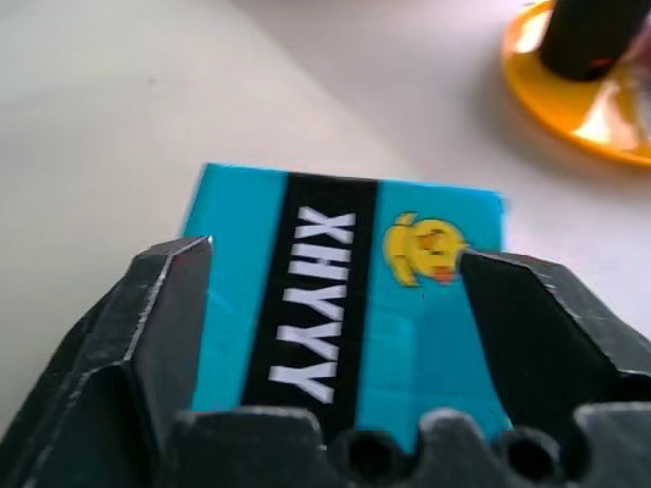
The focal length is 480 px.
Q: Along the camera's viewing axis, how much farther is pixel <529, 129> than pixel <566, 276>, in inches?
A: 7.3
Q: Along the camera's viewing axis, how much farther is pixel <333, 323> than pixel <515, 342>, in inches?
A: 2.1
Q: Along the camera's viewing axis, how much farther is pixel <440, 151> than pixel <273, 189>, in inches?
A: 4.1
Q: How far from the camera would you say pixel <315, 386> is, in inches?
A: 4.9
